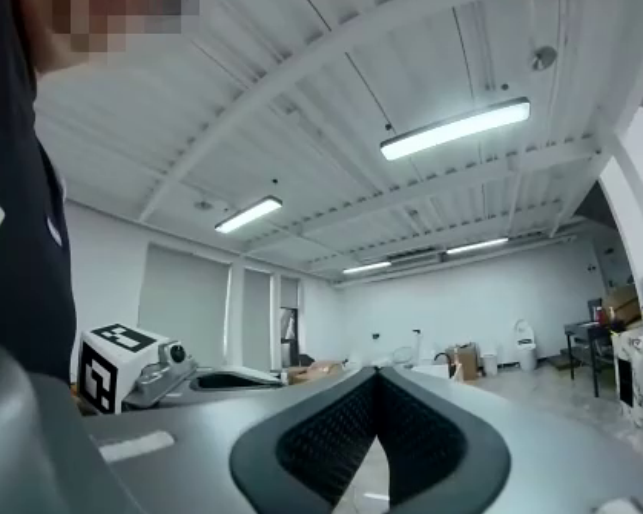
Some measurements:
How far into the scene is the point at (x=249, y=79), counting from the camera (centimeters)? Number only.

144

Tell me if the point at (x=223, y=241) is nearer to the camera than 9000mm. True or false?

True.

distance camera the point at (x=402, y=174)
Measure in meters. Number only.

2.43

